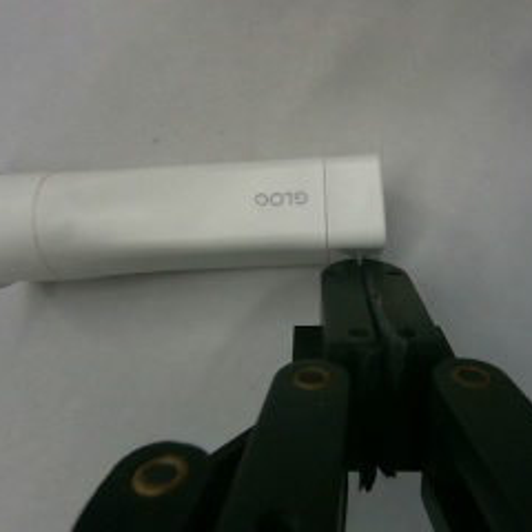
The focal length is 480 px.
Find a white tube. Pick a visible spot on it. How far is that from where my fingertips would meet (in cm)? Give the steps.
Where the fingertips would meet: pixel (364, 293), depth ≈ 11.2 cm
White tube: pixel (174, 222), depth ≈ 9.8 cm
Ahead = object depth - fingertip depth = 9.8 - 11.2 = -1.4 cm
Right of the fingertips ≈ -4.0 cm
Down from the fingertips ≈ -1.5 cm
Distance = √(ahead² + right² + down²) = √((-1.4)² + (-4.0)² + (-1.5)²) = 4.5 cm
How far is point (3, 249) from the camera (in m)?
0.097
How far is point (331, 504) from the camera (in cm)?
4.8
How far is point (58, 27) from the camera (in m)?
0.131
